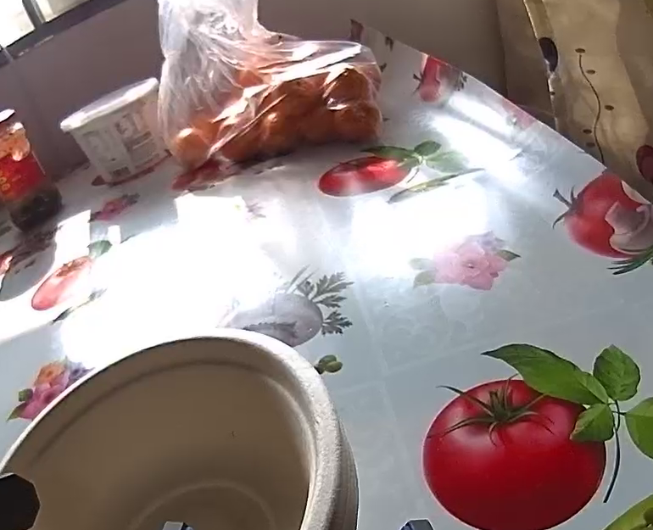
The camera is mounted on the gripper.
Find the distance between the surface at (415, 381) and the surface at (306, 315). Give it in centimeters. 7.4 cm
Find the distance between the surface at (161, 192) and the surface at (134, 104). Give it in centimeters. 11.5 cm
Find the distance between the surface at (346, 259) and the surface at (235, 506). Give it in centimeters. 16.5 cm
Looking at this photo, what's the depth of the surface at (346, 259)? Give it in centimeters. 29.6 cm
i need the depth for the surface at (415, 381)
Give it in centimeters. 21.0 cm
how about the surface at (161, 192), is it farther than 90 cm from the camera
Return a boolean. false
